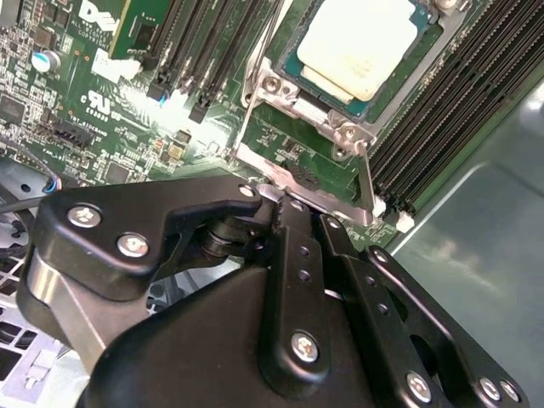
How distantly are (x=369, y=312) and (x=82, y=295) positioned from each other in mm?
63

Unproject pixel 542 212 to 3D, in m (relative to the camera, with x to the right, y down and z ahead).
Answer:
(0.112, 0.004, 0.137)

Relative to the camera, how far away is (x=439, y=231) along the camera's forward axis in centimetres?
18.3

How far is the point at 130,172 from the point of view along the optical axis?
188mm

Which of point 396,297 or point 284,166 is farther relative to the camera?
point 284,166

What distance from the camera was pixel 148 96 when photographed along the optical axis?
151mm

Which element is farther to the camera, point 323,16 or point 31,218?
point 31,218

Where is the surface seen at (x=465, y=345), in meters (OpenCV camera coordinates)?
(0.053, 0.039, 0.091)

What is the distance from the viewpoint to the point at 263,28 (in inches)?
5.96

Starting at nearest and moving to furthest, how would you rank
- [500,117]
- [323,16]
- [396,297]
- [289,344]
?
[289,344] → [396,297] → [323,16] → [500,117]

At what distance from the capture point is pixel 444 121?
17.5 cm

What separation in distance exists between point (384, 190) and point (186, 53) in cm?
12.2

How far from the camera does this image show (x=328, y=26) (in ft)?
0.478

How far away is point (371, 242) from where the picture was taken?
0.212 meters

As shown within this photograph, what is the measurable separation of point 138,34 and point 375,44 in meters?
0.100

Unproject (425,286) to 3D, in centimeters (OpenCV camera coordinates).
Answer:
(8.1, 4.4, 17.5)

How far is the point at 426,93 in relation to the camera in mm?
166

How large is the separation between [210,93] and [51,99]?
0.081 meters

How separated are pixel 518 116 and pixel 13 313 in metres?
0.288

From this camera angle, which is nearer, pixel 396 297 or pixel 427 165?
pixel 396 297

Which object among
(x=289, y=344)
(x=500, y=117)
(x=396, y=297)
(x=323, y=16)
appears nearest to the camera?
(x=289, y=344)

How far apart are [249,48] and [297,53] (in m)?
0.022

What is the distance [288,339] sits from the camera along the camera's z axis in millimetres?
62
